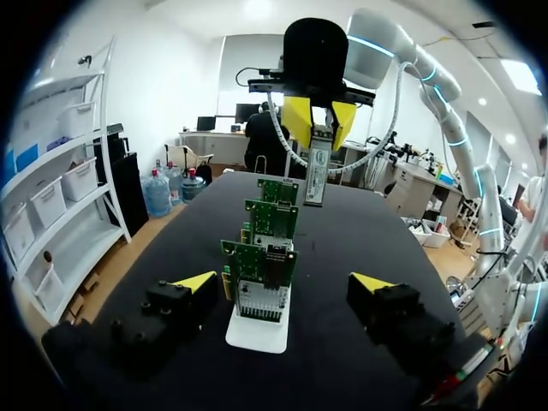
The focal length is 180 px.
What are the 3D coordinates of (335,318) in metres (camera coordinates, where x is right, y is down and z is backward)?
(0.081, 0.168, -0.230)

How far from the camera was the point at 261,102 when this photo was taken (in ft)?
8.57

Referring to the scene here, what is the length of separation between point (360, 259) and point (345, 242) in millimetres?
60

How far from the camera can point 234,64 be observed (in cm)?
226.6

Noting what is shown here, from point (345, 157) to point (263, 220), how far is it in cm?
265.8

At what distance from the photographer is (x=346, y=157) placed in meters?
2.55

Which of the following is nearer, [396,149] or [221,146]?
[396,149]

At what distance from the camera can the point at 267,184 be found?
0.28 metres

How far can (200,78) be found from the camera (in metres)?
2.28

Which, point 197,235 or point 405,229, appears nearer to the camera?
point 197,235

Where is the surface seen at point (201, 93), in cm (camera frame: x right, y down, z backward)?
(-144.0, -206.1, -249.3)

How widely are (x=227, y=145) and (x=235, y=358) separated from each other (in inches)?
130.09

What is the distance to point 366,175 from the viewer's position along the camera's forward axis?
2.52 meters

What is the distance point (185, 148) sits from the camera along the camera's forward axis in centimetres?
171.2

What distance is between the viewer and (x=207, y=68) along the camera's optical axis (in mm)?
2288

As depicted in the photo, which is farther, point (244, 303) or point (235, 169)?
point (235, 169)

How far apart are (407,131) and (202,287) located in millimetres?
3449

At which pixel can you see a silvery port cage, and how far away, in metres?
(259, 301), 0.170 metres
